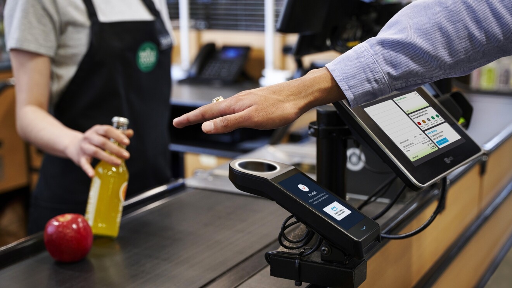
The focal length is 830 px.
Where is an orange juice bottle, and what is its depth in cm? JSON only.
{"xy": [108, 193], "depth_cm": 158.2}
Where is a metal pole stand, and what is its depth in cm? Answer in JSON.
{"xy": [330, 149], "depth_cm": 146.4}
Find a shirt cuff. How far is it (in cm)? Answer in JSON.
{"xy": [358, 76], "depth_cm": 124.3}
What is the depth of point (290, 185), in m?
1.274
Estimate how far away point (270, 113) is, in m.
1.207
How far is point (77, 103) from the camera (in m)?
1.986
